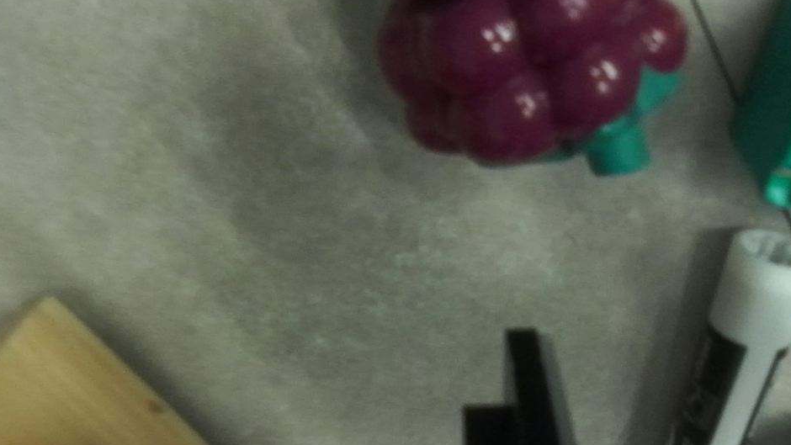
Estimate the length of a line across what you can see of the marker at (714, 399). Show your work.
Physical span: about 1.6 cm
Edges: (685, 390), (757, 414)
Span in the image = sqrt((757 - 685)^2 + (414 - 390)^2) = 76 px
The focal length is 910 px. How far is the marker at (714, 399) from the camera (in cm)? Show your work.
Distance from the camera = focal length * physical span / span in the image = 910 * 1.6 / 76 = 19.2 cm
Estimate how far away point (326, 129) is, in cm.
18.3
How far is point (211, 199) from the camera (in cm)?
19.2
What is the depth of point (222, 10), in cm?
17.1
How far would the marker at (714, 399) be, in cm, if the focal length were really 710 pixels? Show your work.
Distance from the camera = focal length * physical span / span in the image = 710 * 1.6 / 76 = 14.9 cm
